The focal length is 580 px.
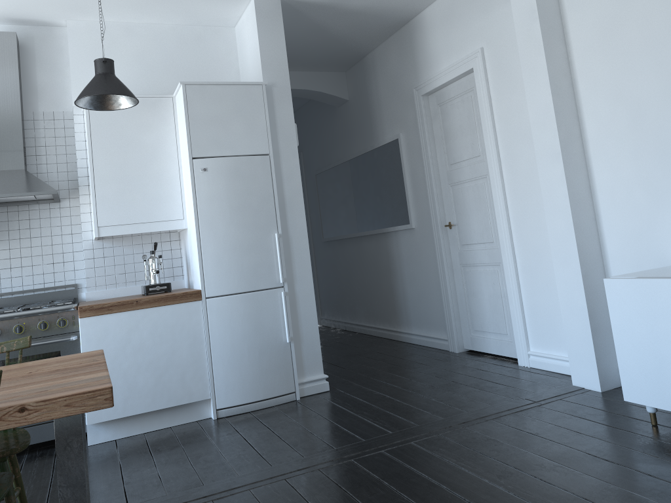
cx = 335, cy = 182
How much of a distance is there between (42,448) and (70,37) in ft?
9.88

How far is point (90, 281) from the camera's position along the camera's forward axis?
4377 mm

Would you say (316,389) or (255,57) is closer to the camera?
(316,389)

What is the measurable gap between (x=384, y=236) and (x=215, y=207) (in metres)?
2.58

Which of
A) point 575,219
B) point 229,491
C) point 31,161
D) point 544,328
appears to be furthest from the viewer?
point 31,161

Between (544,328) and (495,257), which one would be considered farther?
(495,257)

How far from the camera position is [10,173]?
4175 millimetres

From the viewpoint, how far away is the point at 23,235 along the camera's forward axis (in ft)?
14.3

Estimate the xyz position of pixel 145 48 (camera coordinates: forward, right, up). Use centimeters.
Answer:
(481, -159, 112)

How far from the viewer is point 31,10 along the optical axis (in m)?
4.37

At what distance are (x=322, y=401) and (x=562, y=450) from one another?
1.82 metres

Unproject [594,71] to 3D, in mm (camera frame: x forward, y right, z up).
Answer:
(3613, 1618, 700)

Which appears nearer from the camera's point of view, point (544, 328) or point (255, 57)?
point (544, 328)

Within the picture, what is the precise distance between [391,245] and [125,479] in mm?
3665

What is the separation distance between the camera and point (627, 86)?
11.2 feet

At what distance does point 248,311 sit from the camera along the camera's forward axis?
4.09 meters

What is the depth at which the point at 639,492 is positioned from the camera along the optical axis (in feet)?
7.17

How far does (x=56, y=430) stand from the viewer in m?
1.83

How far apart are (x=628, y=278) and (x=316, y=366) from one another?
92.9 inches

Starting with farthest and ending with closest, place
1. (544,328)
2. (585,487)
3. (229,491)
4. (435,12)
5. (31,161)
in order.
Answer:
1. (435,12)
2. (31,161)
3. (544,328)
4. (229,491)
5. (585,487)

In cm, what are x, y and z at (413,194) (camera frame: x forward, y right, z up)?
(565, 77, -11)

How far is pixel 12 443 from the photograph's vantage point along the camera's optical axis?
7.51 feet

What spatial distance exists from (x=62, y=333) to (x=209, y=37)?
2.68 m
